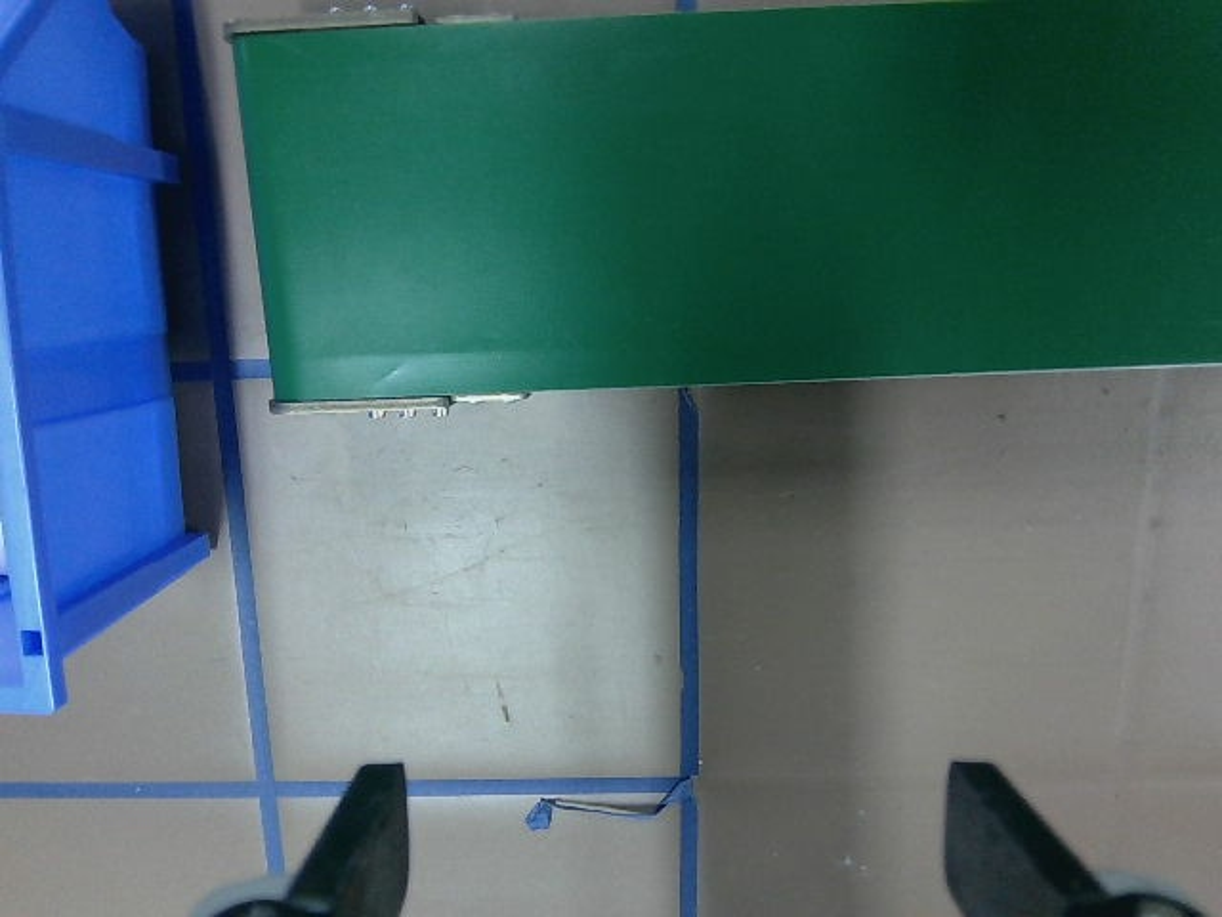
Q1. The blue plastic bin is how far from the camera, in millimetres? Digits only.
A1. 383

